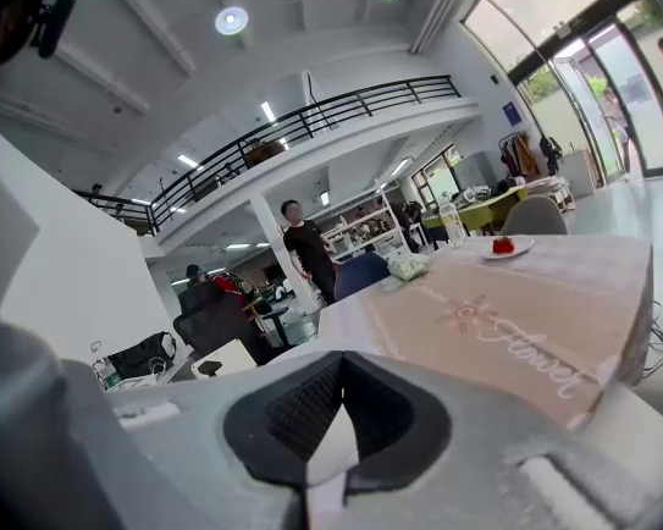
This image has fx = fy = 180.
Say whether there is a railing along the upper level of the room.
Yes, a black one
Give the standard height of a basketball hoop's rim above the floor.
10 feet (about 3.05 m)
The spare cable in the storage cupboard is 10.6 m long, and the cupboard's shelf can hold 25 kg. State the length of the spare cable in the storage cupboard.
The spare cable is 10.6 m long.
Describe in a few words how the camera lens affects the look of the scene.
Wide-angle, with curved distortion
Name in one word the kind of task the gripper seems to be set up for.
Grasping
What's the depth of the spot at [353, 360] in this frame? Answer in centimetres. Reply in plain English.
That's 9.1 cm.
